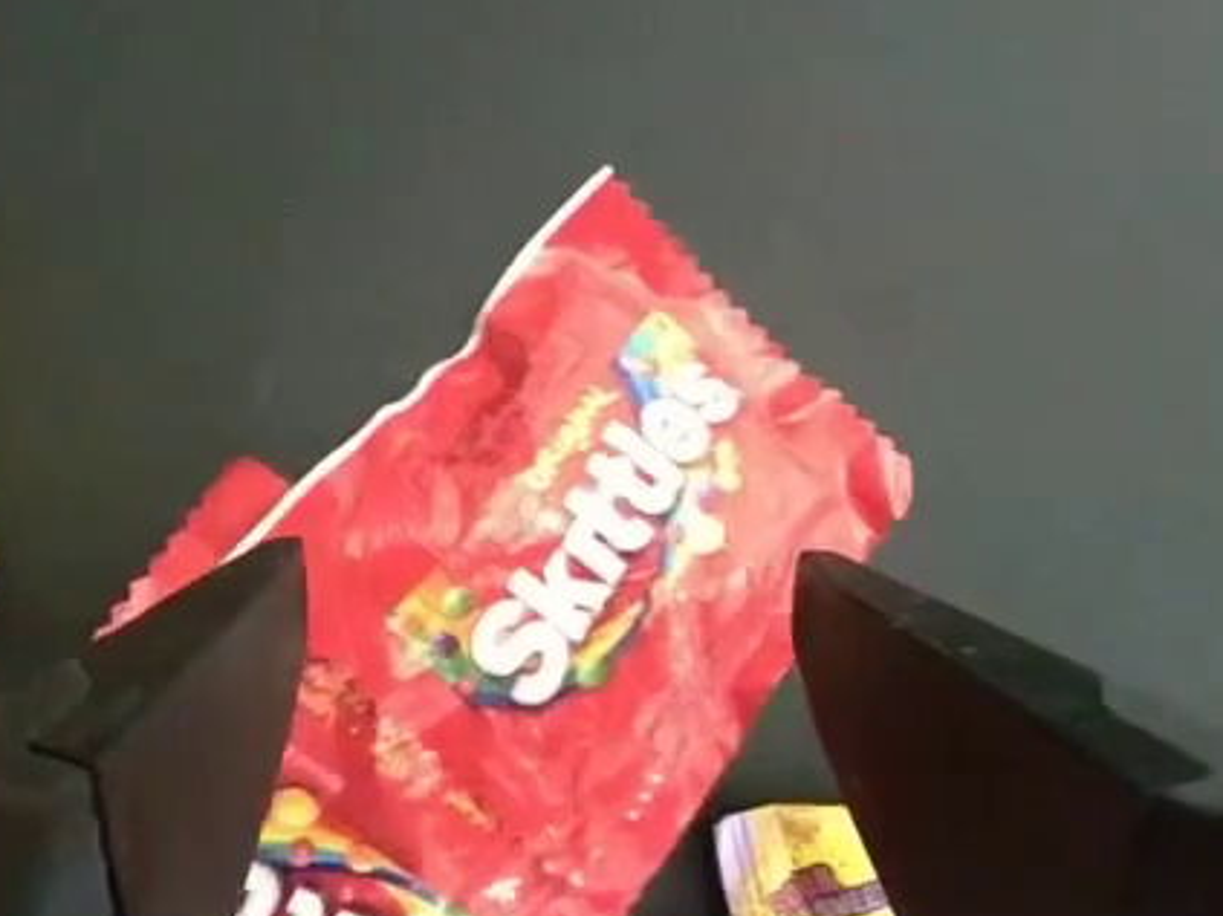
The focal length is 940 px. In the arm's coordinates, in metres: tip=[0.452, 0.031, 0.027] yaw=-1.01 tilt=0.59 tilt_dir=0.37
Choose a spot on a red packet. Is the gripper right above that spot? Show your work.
Red packet: pixel (553, 590)
Spot straight below the gripper: (538, 586)
Offset right in the image ≈ 0.003 m
Offset up in the image ≈ -0.001 m
Image right, in the arm's axes = (cos(yaw), sin(yaw)) = (cos(-1.01), sin(-1.01)) = (0.532, -0.847)
Image up, in the arm's axes = (-sin(yaw), cos(yaw)) = (0.847, 0.532)
Move = offset right × image right + offset up × image up = 0.003 × (0.532, -0.847) + (-0.001) × (0.847, 0.532) = (0.001, -0.003) m
Target = tip + move = (0.452, 0.031) + (0.001, -0.003) = (0.453, 0.028) m
Length of the move = √(0.001² + (-0.003)²) = 0.003 m
Lined up (within 0.02 m)? 0.003 < 0.02, so yes
